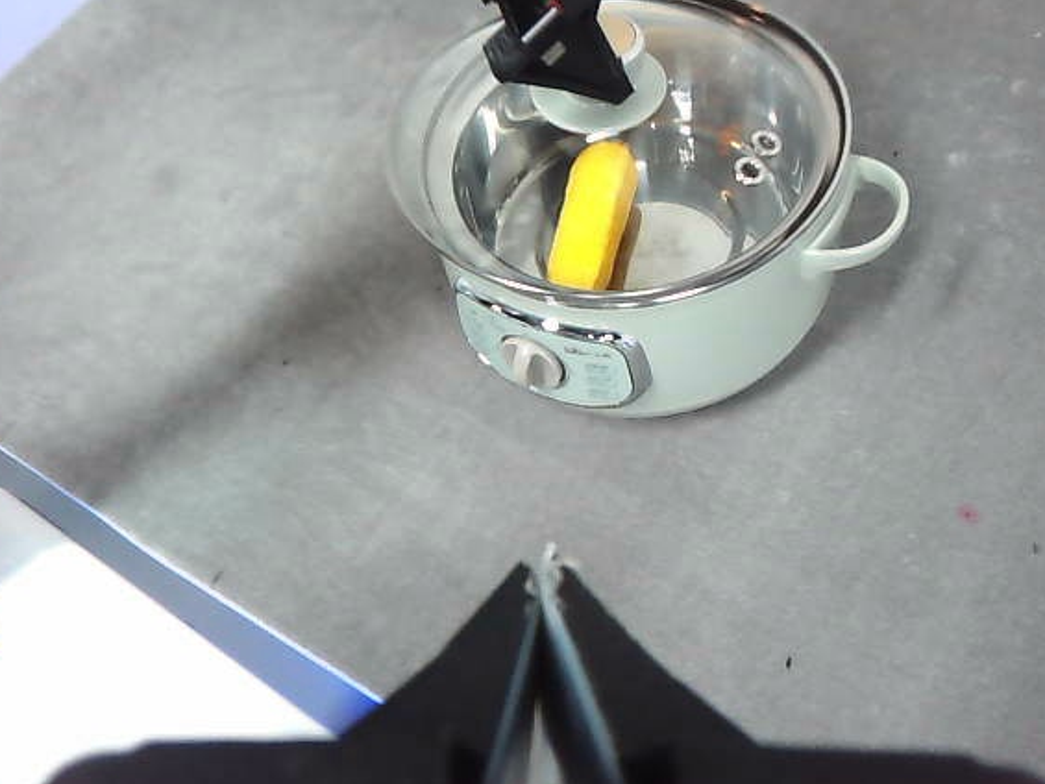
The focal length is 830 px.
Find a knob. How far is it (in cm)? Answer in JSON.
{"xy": [537, 367], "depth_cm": 45.7}
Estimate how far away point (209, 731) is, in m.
0.482
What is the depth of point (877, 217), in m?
0.570
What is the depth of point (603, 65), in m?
0.427
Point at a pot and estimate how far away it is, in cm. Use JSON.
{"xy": [749, 172], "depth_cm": 51.3}
